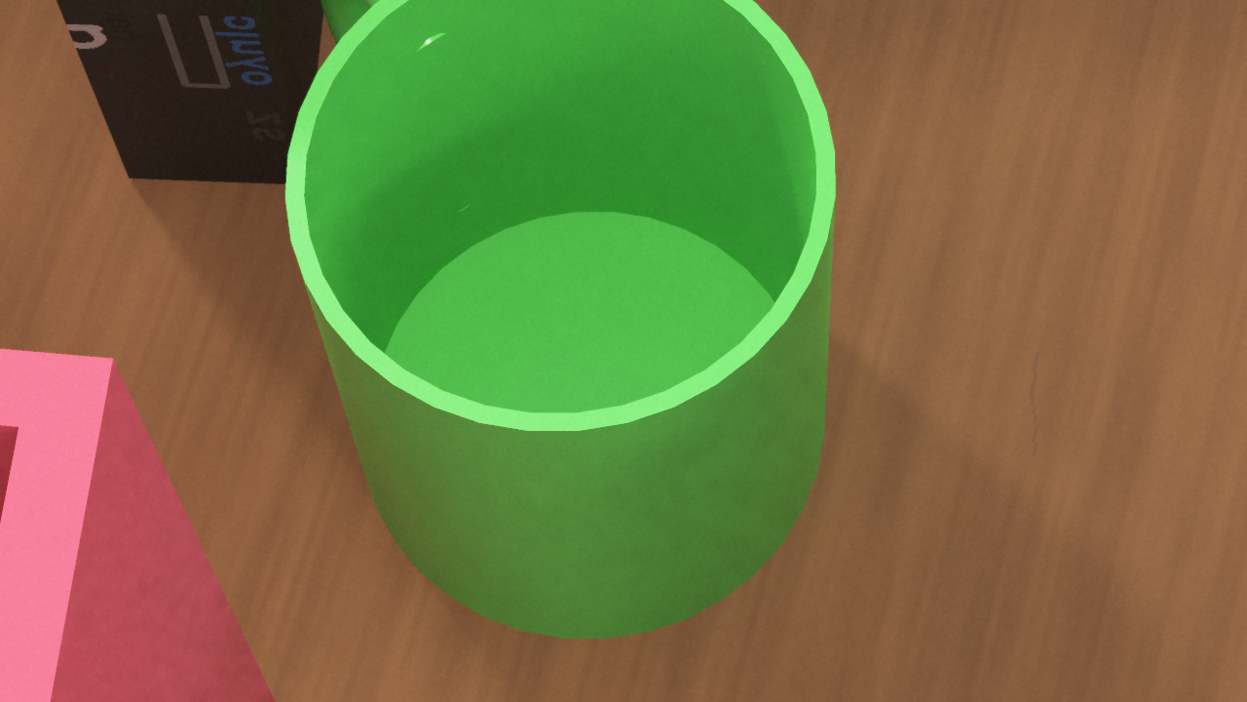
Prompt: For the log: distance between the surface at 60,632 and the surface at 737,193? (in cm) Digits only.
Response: 20.5

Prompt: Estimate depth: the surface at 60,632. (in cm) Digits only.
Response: 42.1

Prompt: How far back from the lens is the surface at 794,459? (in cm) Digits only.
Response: 57.1

